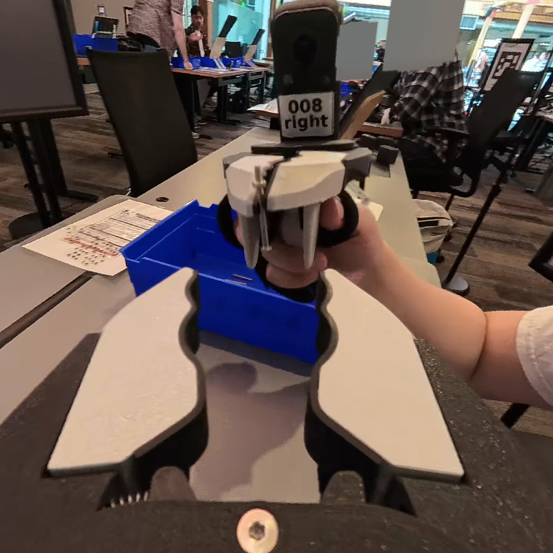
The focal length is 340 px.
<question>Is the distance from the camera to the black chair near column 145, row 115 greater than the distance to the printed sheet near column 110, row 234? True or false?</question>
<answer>True</answer>
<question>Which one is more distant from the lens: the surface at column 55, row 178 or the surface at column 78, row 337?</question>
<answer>The surface at column 55, row 178</answer>
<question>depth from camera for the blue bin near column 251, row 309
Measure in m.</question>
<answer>0.420m</answer>
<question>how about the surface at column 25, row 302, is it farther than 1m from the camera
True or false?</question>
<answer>False</answer>
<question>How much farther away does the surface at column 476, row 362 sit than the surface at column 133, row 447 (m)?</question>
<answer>0.353m</answer>
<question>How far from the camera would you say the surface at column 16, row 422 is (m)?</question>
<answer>0.064m</answer>
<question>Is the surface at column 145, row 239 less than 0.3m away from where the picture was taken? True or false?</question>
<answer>False</answer>
